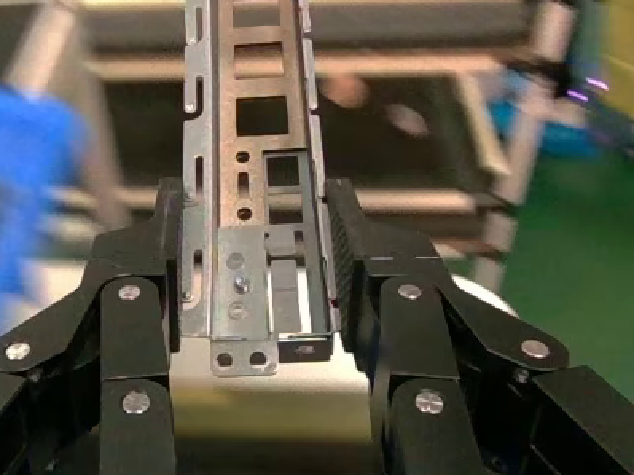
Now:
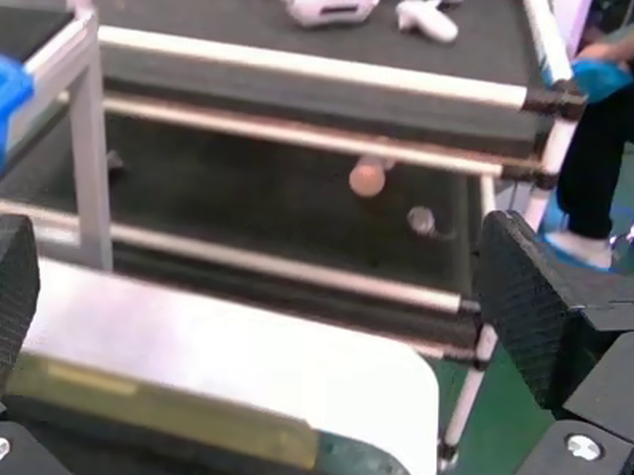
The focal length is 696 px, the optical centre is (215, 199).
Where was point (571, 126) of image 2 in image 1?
[564, 7]
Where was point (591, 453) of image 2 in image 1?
on the gripper
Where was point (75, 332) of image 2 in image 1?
hidden
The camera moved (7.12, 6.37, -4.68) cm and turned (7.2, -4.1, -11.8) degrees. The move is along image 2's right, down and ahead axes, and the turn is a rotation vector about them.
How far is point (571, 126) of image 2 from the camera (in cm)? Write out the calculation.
Match in image 1: (564, 7)
Lens distortion: small
Without the rotation = (564, 7) rotated by (-7.2, 4.1, 11.8) degrees = (645, 173)
Disparity in x = 645 - 571 = 74 px
Pixels from centre = 645 - 215 = 430 px
Depth = (focal length * move right - pixels from centre * move ahead) / disparity = (696 * 7.12 - 430 * (-4.68)) / 74 = (4955.52 - (-2012.4)) / 74 = 6967.92 / 74 = 94.2 cm
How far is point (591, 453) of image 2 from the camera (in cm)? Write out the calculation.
Match in image 1: it moves with the camera, so can't triangulate
Depth by eye: about 8.3 cm
